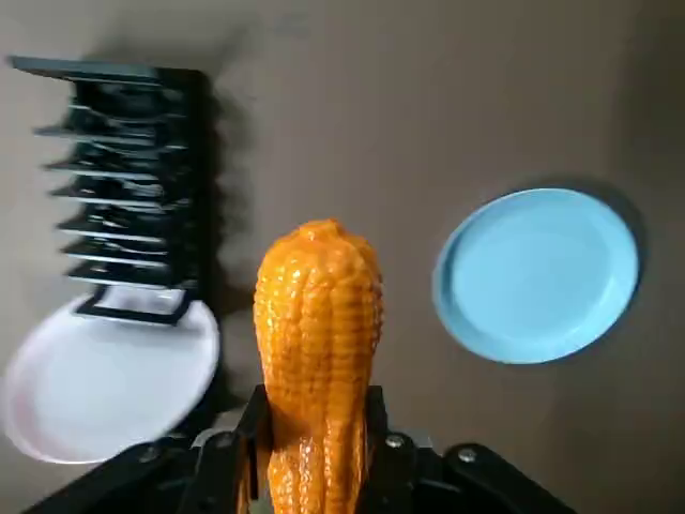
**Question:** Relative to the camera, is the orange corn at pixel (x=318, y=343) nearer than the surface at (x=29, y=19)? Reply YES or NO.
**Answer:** YES

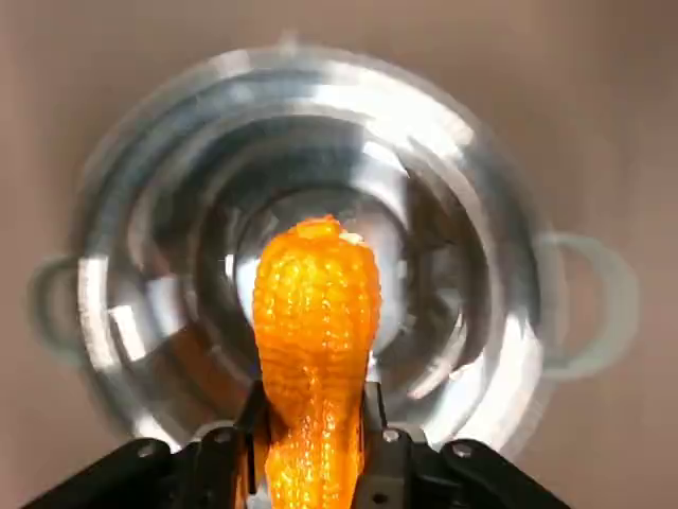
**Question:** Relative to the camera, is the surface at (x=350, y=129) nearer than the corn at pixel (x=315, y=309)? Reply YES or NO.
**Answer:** NO

